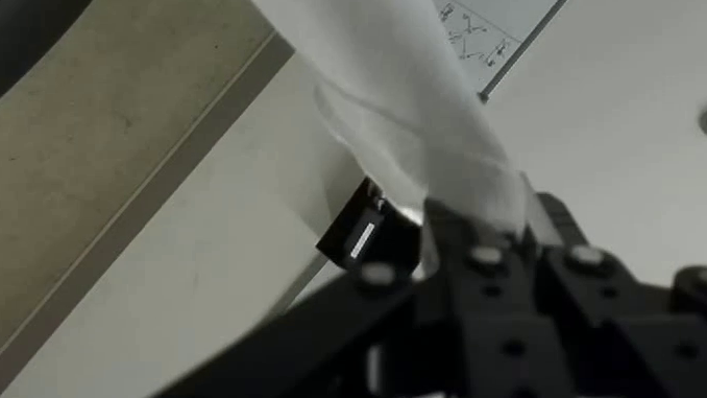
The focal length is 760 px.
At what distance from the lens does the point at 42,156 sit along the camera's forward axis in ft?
5.52

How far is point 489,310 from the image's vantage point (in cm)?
11.2

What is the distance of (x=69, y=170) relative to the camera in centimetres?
175.2

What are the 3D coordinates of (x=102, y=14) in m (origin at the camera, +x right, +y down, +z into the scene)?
(-0.527, -0.388, 1.577)

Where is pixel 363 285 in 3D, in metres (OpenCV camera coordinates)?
(0.001, 0.013, 0.118)

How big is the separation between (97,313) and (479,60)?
108.0 centimetres

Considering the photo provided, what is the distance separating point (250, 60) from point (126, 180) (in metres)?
0.42

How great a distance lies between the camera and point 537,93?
59.30 inches

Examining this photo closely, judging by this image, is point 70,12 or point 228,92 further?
point 228,92

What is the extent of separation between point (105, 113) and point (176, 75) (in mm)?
186

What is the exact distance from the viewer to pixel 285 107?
1.79m

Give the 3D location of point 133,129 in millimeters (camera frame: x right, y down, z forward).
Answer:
(-521, -167, 1804)

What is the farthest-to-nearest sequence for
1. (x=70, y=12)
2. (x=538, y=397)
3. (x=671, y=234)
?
(x=671, y=234) > (x=70, y=12) > (x=538, y=397)

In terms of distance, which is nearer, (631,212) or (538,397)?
(538,397)

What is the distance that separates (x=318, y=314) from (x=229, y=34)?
177.9 cm

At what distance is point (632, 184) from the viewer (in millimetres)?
1379

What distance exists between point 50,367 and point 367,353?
195.0cm

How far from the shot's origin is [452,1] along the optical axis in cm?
164.7

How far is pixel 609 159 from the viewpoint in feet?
4.62

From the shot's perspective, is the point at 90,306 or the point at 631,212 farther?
the point at 90,306

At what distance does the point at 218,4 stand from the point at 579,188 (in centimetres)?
90.9

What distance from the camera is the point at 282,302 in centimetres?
165.1

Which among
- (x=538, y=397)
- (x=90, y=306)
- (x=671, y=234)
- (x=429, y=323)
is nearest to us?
(x=538, y=397)
